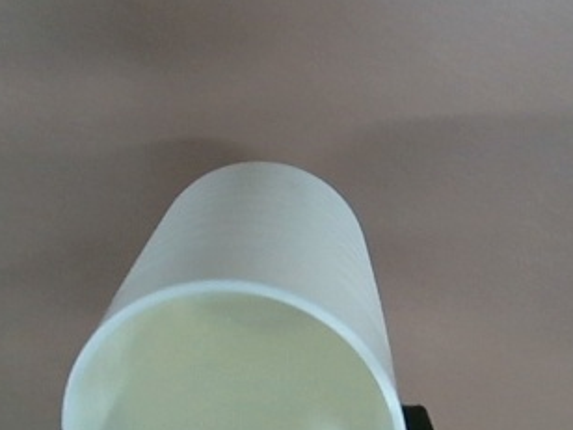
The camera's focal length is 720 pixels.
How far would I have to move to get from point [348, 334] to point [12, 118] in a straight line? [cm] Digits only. 16.0
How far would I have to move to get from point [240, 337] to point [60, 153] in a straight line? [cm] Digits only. 9.3
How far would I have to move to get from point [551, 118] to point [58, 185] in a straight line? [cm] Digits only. 16.4
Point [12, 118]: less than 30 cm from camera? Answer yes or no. Yes.
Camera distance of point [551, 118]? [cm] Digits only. 22.8
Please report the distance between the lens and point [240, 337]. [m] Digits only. 0.197
